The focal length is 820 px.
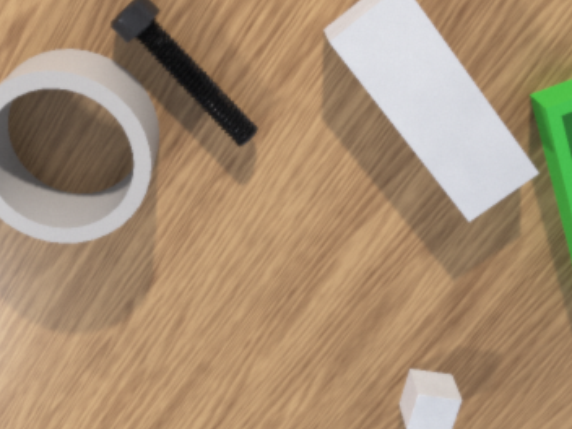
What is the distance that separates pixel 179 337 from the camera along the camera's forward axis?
0.522 meters

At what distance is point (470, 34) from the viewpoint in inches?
17.87

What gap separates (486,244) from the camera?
506mm

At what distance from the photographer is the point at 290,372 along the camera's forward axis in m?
0.537

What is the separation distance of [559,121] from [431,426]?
0.682 ft

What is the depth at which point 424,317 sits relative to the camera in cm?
52.5

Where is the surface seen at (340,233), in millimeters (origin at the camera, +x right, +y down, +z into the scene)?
(33, 11, 498)

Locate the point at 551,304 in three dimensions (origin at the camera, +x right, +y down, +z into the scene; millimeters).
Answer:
(168, 57, 526)

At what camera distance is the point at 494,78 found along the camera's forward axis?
1.524 ft

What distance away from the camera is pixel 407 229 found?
19.67 inches

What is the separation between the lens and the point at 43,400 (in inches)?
21.13
